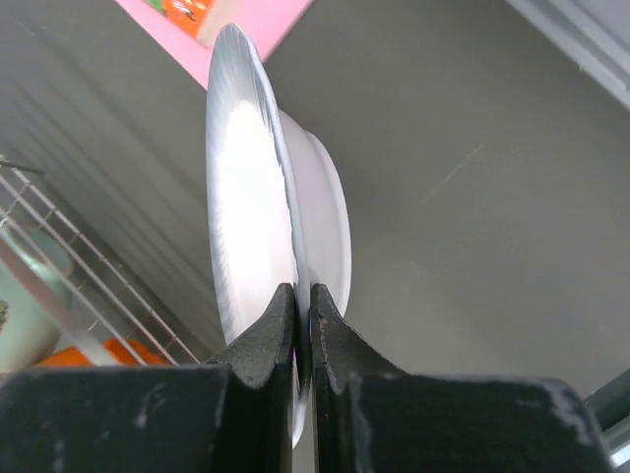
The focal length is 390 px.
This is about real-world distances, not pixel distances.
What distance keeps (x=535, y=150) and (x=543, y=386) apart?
10.48 inches

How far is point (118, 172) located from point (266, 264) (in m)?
0.18

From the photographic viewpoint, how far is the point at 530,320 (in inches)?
10.72

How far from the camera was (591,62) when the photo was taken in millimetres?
246

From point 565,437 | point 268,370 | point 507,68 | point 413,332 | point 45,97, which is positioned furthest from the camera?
point 45,97

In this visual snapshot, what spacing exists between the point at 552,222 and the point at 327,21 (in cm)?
21.1

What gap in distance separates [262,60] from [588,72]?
8.70 inches

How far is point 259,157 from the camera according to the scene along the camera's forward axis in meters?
0.23

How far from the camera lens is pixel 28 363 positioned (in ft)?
0.84

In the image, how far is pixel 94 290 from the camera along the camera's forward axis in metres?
0.35

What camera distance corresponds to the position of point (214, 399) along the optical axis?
0.108 feet

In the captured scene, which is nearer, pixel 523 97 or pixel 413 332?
pixel 523 97

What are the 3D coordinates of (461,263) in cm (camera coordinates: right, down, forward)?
(10.5, 1.7, 27.7)

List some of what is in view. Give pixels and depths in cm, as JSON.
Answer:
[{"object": "pale grey-white plate", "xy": [246, 197], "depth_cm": 24.7}]

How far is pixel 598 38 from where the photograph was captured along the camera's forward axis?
24.6cm

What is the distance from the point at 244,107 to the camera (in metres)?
0.22

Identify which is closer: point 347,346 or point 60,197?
point 347,346

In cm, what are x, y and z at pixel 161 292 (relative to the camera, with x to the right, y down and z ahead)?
(-13.3, 4.6, 33.5)
